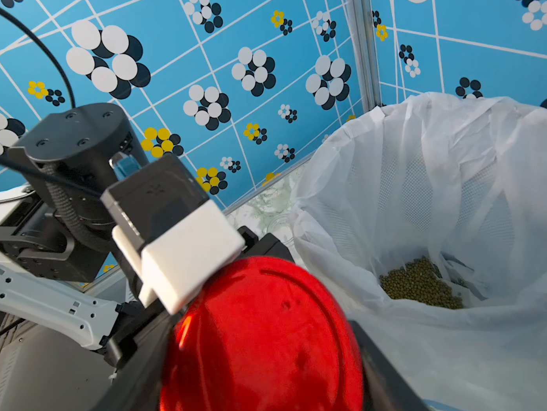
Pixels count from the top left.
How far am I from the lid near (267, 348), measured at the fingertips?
Approx. 2.7 centimetres
